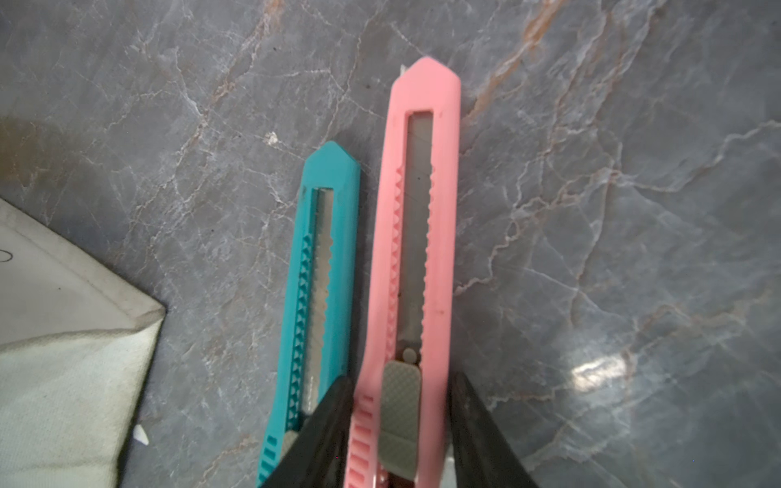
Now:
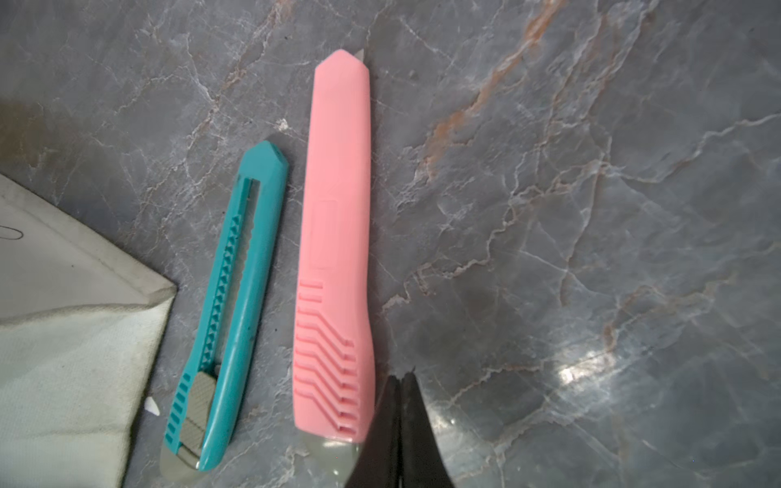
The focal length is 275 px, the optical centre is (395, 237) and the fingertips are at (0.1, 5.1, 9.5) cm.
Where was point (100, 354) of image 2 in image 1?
[85, 382]
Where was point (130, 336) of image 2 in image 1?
[116, 362]
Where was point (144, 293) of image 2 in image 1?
[131, 316]
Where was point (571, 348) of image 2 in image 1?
[585, 375]
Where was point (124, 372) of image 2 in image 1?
[111, 400]
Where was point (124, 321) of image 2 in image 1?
[109, 346]
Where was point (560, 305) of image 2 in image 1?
[571, 327]
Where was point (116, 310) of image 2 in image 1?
[100, 336]
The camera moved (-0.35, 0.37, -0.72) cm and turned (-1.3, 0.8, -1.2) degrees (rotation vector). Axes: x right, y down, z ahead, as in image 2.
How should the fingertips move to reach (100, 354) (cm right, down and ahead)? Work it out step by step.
In image 1: (85, 382)
Lens distortion: small
With the camera's turn undone = (85, 382) rotated by (1.3, -0.8, 1.2) degrees = (77, 370)
Disparity in x = 77 - 100 = -23 px
Pixels from centre = 77 - 395 = -318 px
Depth = (focal length * move right - pixels from centre * move ahead) / disparity = (275 * (-0.35) - (-318) * (-0.72)) / (-23) = (-96.25 - 228.96) / (-23) = -325.21 / (-23) = 14.1 cm
Right of the camera: about -15.2 cm
Down from the camera: about 5.6 cm
From the fingertips = (right, down, depth) - fingertips = (-15.2, 5.6, 14.1) - (0.1, 5.1, 9.5) = (-15.3, 0.5, 4.6) cm
If I closed now, would that point be between the fingertips? no
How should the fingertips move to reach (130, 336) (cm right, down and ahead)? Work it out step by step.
In image 1: (116, 362)
Lens distortion: small
With the camera's turn undone = (116, 362) rotated by (1.3, -0.8, 1.2) degrees = (108, 350)
Disparity in x = 108 - 130 = -22 px
Pixels from centre = 108 - 395 = -287 px
Depth = (focal length * move right - pixels from centre * move ahead) / disparity = (275 * (-0.35) - (-287) * (-0.72)) / (-22) = (-96.25 - 206.64) / (-22) = -302.89 / (-22) = 13.8 cm
Right of the camera: about -13.4 cm
Down from the camera: about 4.6 cm
From the fingertips = (right, down, depth) - fingertips = (-13.4, 4.6, 13.8) - (0.1, 5.1, 9.5) = (-13.5, -0.5, 4.3) cm
If I closed now, would that point be between the fingertips? no
